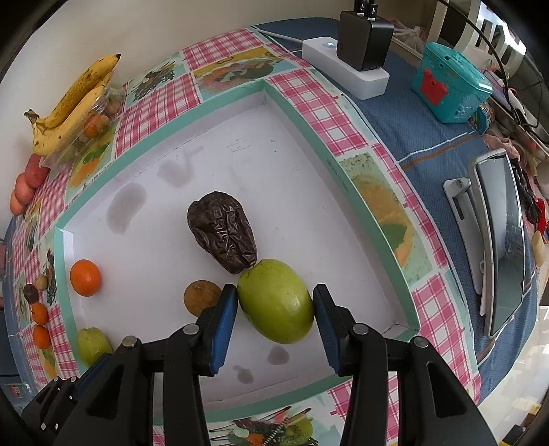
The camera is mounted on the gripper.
If the photo is cropped starting at the lower edge, would the white power strip be removed before the green fruit at x=273, y=296?
No
After turning the picture upside down, would the small round brown fruit at x=201, y=294 end up nearer the bottom edge than the white power strip?
No
Is the sign of range_to(the green fruit at x=273, y=296) minus range_to(the white power strip) positive or negative?
Negative
If this photo were flipped top-to-bottom, would the white power strip be to the right or left of the green fruit at x=273, y=296?
Right
Splitting the image with a vertical line between the white power strip and the small round brown fruit at x=201, y=294, is the small round brown fruit at x=201, y=294 in the right or left part?
Left
Suppose a depth sensor read the white power strip as exactly as far away as the green fruit at x=273, y=296, and the reading for the green fruit at x=273, y=296 was accurate. Was the reading for the white power strip too high or too low?
Too low
